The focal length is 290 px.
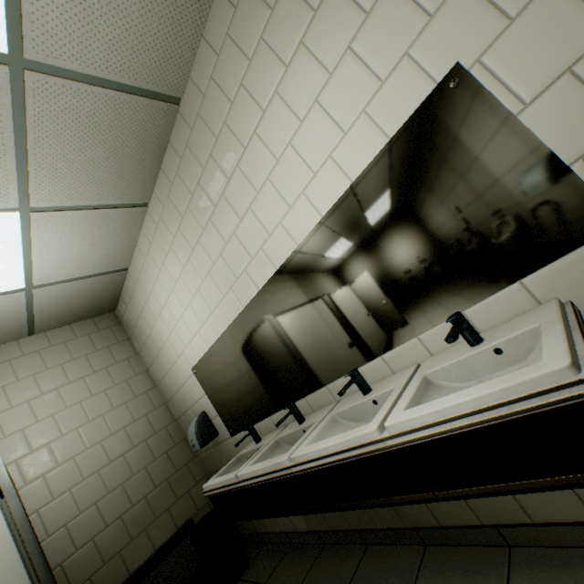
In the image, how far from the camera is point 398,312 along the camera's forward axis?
1512mm

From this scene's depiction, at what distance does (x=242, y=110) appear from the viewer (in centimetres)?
178

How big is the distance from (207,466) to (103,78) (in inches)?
149

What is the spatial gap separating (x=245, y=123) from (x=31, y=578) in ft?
9.79

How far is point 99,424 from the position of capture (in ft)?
10.6

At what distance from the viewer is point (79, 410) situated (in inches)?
127

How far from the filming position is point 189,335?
2.92 meters

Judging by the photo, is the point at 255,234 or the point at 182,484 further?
the point at 182,484

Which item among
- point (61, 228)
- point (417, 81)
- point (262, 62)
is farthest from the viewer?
point (61, 228)

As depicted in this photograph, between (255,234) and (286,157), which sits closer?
(286,157)

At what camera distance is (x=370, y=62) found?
50.6 inches

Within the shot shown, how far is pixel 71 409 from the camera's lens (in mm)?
3180

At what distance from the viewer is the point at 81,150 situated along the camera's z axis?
1.95m

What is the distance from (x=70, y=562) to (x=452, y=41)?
4.47 m

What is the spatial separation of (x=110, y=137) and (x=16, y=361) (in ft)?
9.03

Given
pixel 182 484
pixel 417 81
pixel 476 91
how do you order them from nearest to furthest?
pixel 476 91
pixel 417 81
pixel 182 484

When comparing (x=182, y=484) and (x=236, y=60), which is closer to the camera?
(x=236, y=60)

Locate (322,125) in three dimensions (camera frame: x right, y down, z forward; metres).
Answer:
(0.16, -0.85, 1.49)

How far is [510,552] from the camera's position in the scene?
56.4 inches

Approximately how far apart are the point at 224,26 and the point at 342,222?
4.43 ft

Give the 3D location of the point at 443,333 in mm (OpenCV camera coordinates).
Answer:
(725, 199, 1401)

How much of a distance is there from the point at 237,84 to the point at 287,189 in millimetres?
704

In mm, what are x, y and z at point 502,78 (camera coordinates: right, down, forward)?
(748, -761, 1039)
